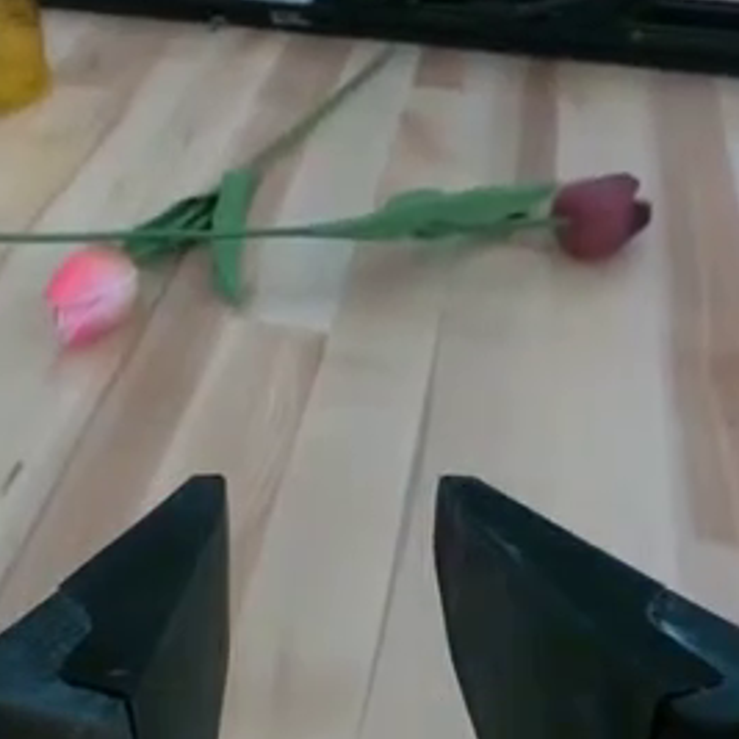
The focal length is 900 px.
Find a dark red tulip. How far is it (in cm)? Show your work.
Location: (604, 211)
Edges: (554, 227), (649, 208)
Span in pixels = √((649 - 554)² + (227 - 208)²) = 97 px
Physical span ≈ 4.4 cm
Distance from the camera = focal length · physical span / span in pixels = 900 · 4.4 / 97 = 40.8 cm
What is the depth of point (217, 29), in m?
0.607
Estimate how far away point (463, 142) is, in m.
0.493
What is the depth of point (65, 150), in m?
0.491
